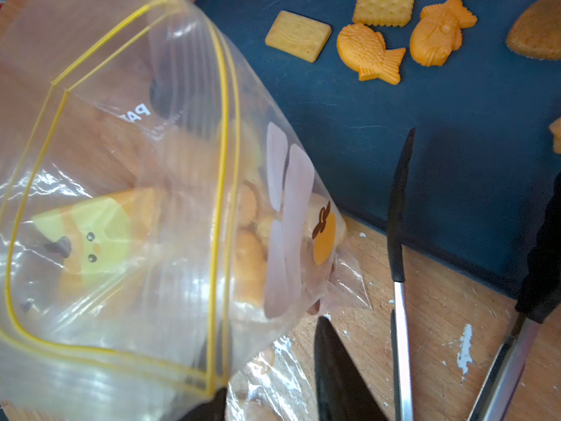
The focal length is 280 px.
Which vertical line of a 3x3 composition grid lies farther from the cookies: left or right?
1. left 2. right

1

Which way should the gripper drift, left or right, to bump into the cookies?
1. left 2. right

2

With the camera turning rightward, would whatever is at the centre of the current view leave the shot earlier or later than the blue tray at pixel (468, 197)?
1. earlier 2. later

1

